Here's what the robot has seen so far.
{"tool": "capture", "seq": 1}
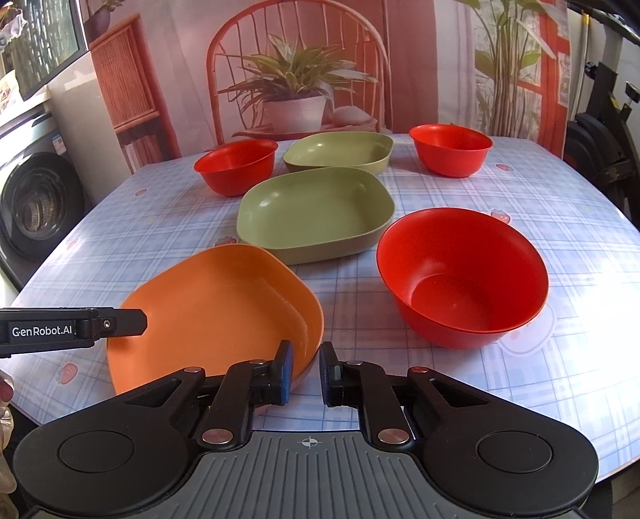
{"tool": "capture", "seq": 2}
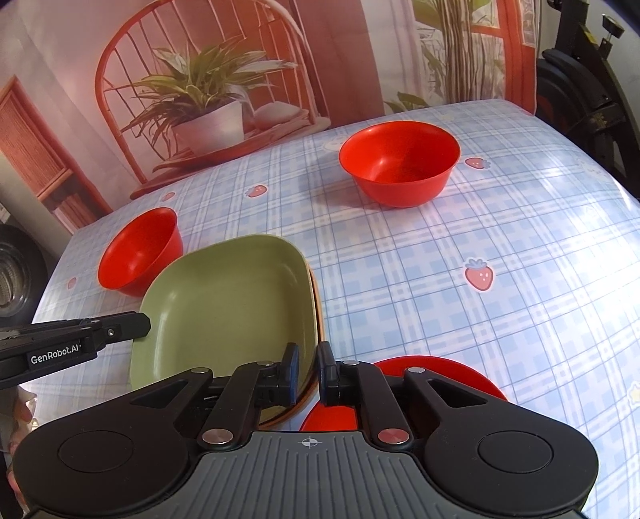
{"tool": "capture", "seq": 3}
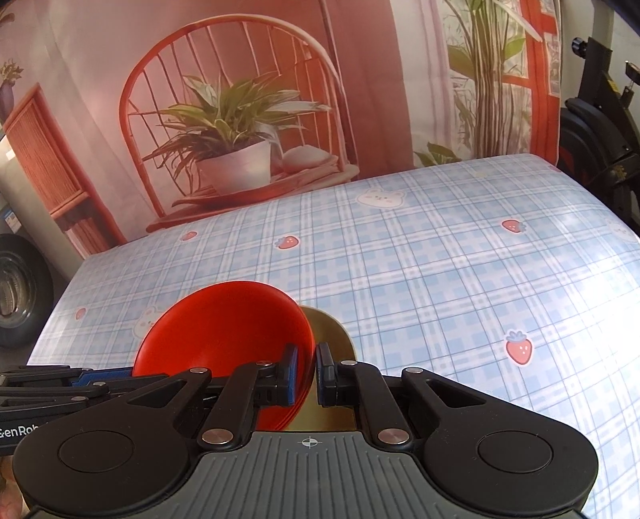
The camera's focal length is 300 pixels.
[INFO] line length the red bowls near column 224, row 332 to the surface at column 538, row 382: 23.2 cm
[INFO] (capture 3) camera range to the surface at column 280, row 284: 31.0 cm
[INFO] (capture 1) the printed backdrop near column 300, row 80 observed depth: 54.8 cm
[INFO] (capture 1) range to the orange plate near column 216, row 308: 20.2 cm
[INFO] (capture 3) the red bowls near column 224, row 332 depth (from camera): 18.9 cm
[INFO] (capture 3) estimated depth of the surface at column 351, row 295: 27.5 cm
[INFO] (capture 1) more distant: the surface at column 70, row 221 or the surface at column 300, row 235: the surface at column 70, row 221
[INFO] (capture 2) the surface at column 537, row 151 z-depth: 26.9 cm
